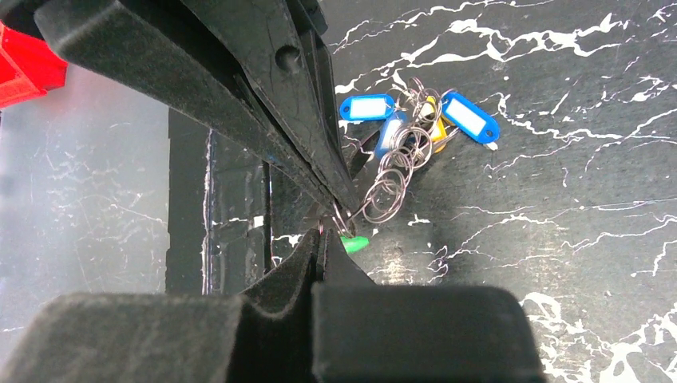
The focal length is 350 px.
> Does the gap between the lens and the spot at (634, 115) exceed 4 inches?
Yep
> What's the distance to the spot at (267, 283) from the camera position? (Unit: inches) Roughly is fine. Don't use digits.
Three inches
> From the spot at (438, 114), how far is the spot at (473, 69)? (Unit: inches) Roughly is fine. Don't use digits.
Two inches
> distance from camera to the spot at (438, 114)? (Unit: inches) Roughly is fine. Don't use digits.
Ten inches
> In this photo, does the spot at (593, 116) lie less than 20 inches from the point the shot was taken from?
Yep
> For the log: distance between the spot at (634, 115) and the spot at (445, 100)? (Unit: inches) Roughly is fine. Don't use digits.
Five inches
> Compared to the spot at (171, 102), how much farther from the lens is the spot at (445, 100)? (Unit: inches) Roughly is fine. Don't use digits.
Six inches
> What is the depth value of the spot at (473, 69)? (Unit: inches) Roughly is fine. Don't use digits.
Ten inches
